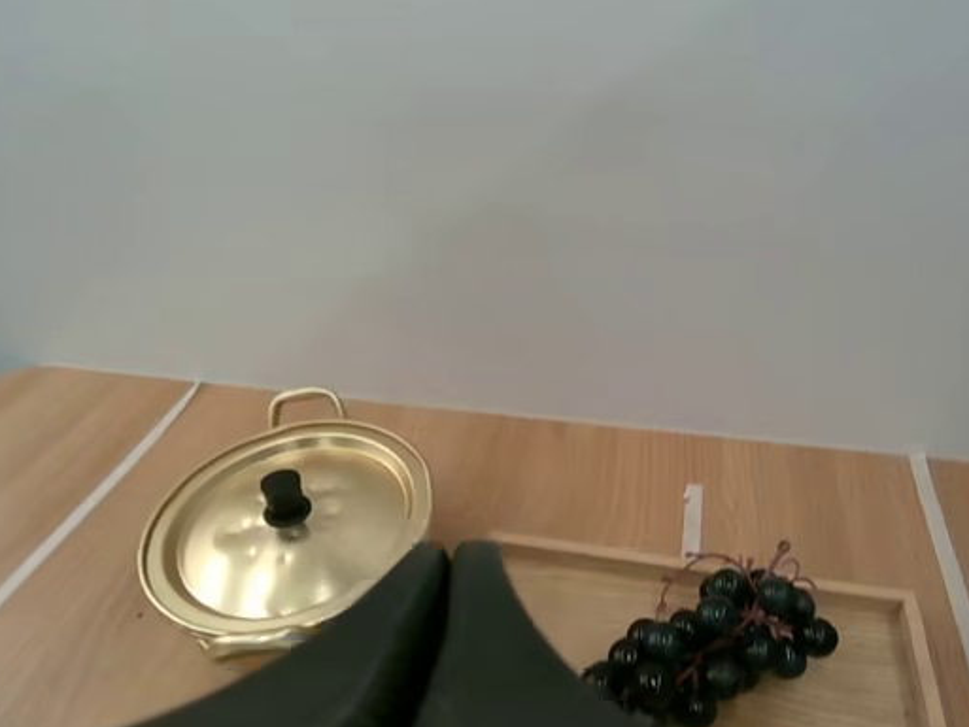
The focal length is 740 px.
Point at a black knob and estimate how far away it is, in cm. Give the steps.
Position in the image: (288, 508)
Opposite edges: (284, 471), (288, 525)
Span in the image = √((288 − 284)² + (525 − 471)²) = 54 px
Actual span ≈ 3.2 cm
Depth = focal length × actual span ÷ span in the image = 740 × 3.2 ÷ 54 = 43.9 cm
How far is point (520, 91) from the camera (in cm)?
45.1
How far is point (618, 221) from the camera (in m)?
0.491
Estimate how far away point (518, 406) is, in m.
0.612
